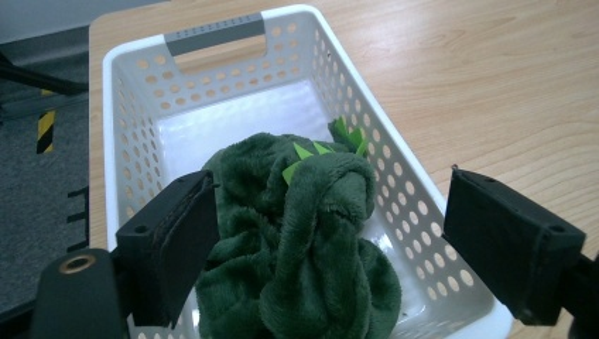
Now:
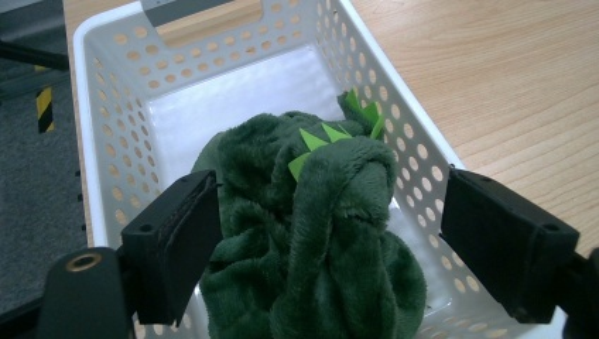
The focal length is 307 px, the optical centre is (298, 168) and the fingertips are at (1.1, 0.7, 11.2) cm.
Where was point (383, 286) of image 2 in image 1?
[359, 274]
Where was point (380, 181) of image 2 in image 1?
[359, 186]
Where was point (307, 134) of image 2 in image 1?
[299, 148]
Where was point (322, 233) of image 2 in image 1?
[308, 225]
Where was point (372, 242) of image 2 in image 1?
[350, 235]
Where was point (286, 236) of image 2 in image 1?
[276, 235]
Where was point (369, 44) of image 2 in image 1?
[355, 78]
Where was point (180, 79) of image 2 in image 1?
[189, 103]
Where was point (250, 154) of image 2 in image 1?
[249, 165]
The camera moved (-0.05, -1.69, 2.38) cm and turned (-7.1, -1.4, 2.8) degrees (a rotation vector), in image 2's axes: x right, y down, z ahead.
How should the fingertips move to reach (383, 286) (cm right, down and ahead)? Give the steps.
Match in image 1: (359, 274)
Lens distortion: small
Without the rotation = (359, 274) rotated by (7.1, 1.4, -2.8) degrees = (369, 230)
Parallax in y = 230 - 286 = -56 px
Pixels from centre = 230 - 168 = 62 px
Depth = (focal length * move down - pixels from centre * move ahead) / parallax = (307 * (-1.69) - 62 * 2.38) / (-56) = (-518.83 - 147.56) / (-56) = -666.39 / (-56) = 11.9 cm
Right of the camera = (x - centre x) * depth / focal length = (383 - 298) * 11.9 / 307 = 3.3 cm
Down from the camera = (y - centre y) * depth / focal length = (286 - 168) * 11.9 / 307 = 4.6 cm
Offset = (right, down, depth) - fingertips = (3.3, 4.6, 11.9) - (1.1, 0.7, 11.2) = (2.2, 3.9, 0.7) cm
Between the fingers? no
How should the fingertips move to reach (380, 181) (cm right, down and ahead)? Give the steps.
Match in image 1: (359, 186)
Lens distortion: small
Without the rotation = (359, 186) rotated by (7.1, 1.4, -2.8) degrees = (367, 145)
Parallax in y = 145 - 181 = -36 px
Pixels from centre = 145 - 168 = -23 px
Depth = (focal length * move down - pixels from centre * move ahead) / parallax = (307 * (-1.69) - (-23) * 2.38) / (-36) = (-518.83 - (-54.74)) / (-36) = -464.09 / (-36) = 12.9 cm
Right of the camera = (x - centre x) * depth / focal length = (380 - 298) * 12.9 / 307 = 3.4 cm
Down from the camera = (y - centre y) * depth / focal length = (181 - 168) * 12.9 / 307 = 0.5 cm
Offset = (right, down, depth) - fingertips = (3.4, 0.5, 12.9) - (1.1, 0.7, 11.2) = (2.3, -0.2, 1.7) cm
Between the fingers? no
